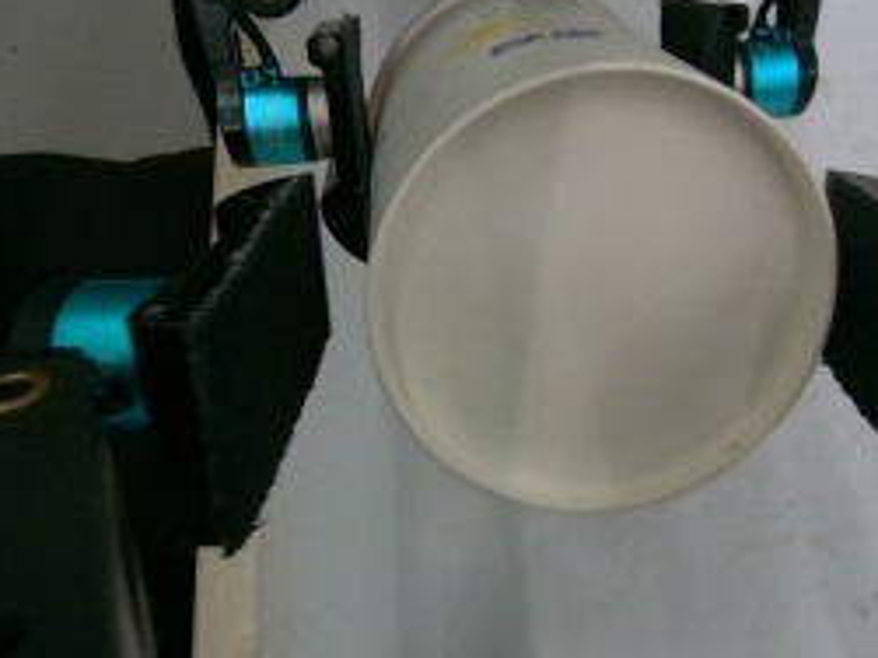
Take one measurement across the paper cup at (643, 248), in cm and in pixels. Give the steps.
Real span ≈ 4.9 cm
Edges: (373, 243), (834, 252)
Span in the image = sqrt((834 - 373)^2 + (252 - 243)^2) = 461 px
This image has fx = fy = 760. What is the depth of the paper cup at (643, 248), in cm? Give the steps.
Distance = focal length * real span / span in the image = 760 * 4.9 / 461 = 8.1 cm
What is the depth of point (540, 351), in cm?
8.4
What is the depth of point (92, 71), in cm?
109.6
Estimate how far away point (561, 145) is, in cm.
7.7
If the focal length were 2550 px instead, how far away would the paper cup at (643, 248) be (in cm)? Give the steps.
Distance = focal length * real span / span in the image = 2550 * 4.9 / 461 = 27.1 cm
